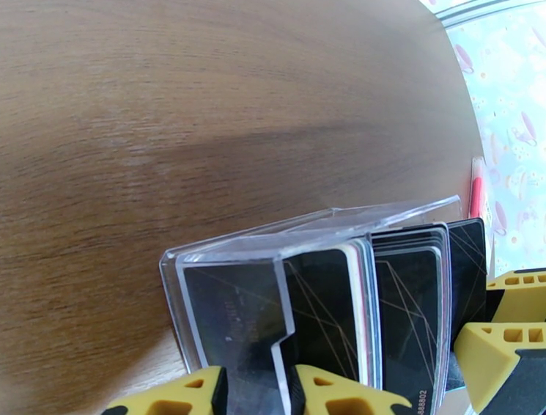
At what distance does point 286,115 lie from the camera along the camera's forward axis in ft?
0.485

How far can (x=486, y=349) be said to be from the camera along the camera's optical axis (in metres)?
0.093

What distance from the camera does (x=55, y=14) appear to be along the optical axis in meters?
0.080

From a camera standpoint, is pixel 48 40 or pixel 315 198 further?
pixel 315 198

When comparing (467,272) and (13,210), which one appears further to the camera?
(467,272)

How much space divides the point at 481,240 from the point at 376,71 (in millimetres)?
157

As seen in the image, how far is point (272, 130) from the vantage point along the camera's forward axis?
0.141 m

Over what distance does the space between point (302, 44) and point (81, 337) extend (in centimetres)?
18.1

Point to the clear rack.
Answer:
[313,223]

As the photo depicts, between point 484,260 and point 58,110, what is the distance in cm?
18.0

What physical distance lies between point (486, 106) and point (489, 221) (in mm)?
265

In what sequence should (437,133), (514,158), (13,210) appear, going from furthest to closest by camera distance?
(514,158) > (437,133) > (13,210)

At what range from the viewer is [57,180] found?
8.4 centimetres

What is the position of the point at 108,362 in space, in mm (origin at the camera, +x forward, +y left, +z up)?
(87, 58, -54)

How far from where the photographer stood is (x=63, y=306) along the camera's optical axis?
0.080m

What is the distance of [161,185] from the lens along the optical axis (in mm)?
107

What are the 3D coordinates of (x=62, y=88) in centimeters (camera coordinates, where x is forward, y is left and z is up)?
(8.5, 7.6, 4.4)

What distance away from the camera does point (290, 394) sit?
84 millimetres
